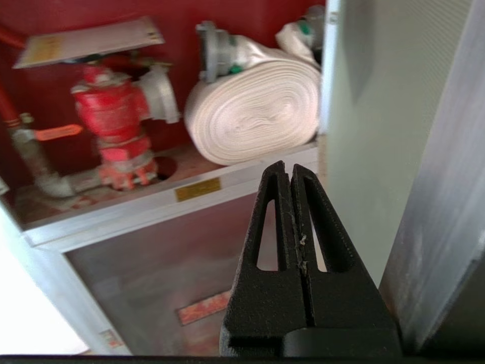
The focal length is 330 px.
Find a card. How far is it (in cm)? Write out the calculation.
Position in the image: (88, 43)
Endpoints: (21, 53), (157, 30)
Apparent size = √((157 - 21)² + (53 - 30)²) = 138 px
Physical size ≈ 19.4 cm
Distance from the camera = focal length × physical size / apparent size = 330 × 19.4 / 138 = 46.4 cm
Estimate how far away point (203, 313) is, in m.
0.936
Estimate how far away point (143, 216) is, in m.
0.640
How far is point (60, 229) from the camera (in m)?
0.587
